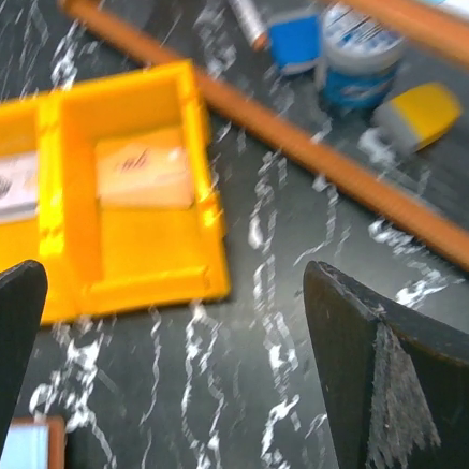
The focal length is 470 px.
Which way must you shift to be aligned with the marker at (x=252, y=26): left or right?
right

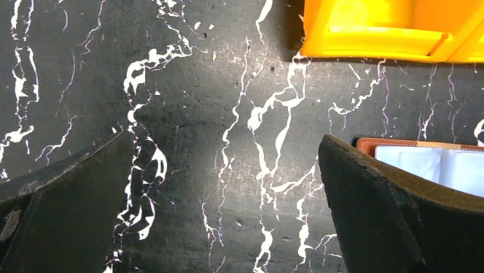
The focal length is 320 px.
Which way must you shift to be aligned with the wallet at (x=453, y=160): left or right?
right

